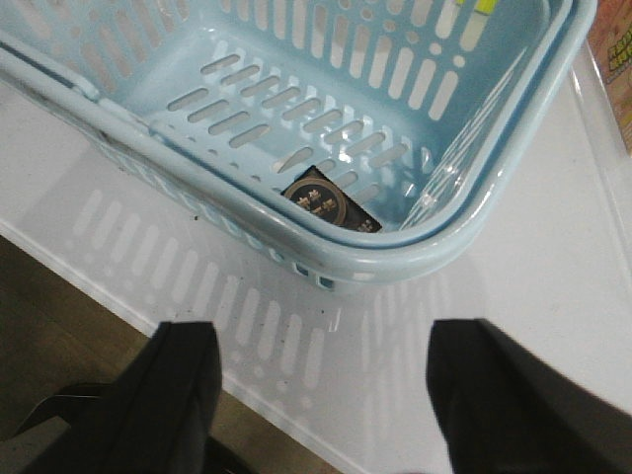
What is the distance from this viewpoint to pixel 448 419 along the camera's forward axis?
9.8 cm

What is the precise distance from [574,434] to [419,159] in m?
0.358

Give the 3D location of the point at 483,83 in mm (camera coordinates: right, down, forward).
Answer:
(116, -97, 334)

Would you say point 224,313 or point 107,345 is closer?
point 224,313

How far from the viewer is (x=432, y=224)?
0.640 ft

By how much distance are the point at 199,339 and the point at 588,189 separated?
40.7cm

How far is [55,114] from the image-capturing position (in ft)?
0.747

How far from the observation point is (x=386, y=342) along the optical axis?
0.361m

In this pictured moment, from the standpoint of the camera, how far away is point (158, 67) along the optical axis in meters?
0.430

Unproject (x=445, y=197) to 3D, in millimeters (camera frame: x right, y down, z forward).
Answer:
(58, -13, 213)

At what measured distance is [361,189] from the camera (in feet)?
1.308

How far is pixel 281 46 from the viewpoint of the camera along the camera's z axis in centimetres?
43.6

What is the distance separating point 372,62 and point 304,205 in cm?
13.2

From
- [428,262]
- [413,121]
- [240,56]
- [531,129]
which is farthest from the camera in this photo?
[240,56]

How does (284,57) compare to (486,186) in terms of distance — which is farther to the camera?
(284,57)

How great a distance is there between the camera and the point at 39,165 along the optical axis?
404 millimetres

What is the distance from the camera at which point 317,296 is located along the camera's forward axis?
0.372 metres

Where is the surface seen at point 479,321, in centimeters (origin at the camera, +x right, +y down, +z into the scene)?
(3.7, 2.1, 10.9)

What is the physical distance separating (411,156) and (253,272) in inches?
6.49

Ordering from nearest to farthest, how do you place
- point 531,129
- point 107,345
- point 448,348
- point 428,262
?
point 448,348
point 428,262
point 531,129
point 107,345

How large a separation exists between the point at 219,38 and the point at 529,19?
27.9 cm
